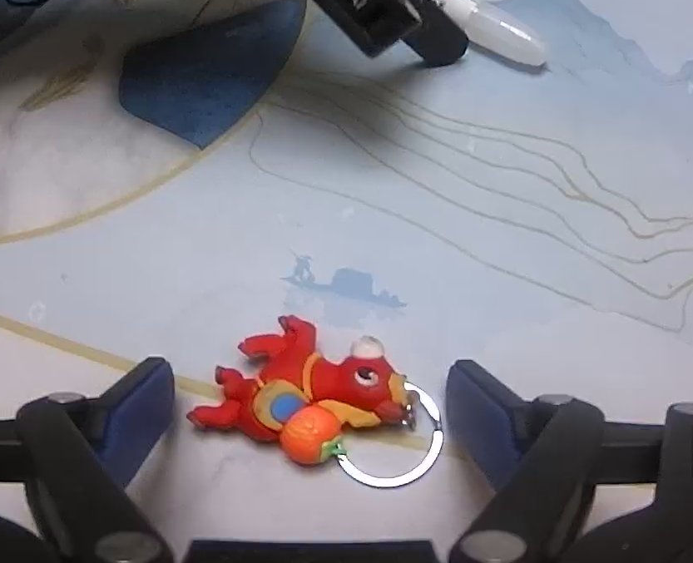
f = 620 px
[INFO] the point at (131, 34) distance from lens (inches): 9.9
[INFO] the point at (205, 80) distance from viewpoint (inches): 9.2
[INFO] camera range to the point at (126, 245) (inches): 7.9
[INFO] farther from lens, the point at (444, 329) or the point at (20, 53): point at (20, 53)
